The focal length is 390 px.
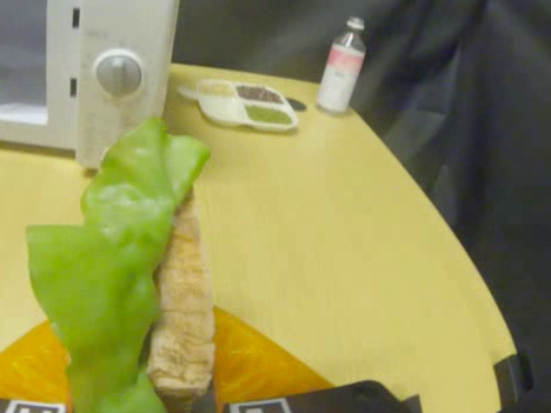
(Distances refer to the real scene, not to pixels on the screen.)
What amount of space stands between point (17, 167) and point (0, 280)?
16.1cm

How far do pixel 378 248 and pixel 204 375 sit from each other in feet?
1.139

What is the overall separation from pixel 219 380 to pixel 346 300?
262mm

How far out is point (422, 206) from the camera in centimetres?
51.5

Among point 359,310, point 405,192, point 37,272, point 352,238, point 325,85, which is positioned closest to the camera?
point 37,272

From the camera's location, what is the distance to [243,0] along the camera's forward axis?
1.988 ft

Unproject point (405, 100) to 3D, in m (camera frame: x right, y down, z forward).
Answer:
(0.338, -0.268, 0.865)

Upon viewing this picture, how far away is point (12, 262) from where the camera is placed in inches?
9.69

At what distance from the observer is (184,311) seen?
0.343 feet

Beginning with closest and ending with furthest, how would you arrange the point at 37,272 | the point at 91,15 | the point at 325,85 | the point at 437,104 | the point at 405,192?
the point at 37,272 → the point at 91,15 → the point at 405,192 → the point at 325,85 → the point at 437,104

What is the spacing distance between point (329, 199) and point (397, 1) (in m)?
0.546

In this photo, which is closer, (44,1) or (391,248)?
(44,1)

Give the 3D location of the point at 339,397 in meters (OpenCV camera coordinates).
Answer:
(0.021, 0.055, 0.085)

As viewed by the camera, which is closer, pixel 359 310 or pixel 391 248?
pixel 359 310

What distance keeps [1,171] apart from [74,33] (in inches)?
7.23

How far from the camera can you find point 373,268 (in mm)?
385

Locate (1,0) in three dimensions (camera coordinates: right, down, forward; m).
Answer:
(-0.252, -0.228, 0.240)

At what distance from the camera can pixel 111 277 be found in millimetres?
87

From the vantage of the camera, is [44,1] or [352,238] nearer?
[44,1]

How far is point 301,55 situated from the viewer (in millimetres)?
721

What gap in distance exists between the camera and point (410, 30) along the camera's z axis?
0.724 m

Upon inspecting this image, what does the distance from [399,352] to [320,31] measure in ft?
2.151

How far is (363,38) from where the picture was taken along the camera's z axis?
71.7 centimetres
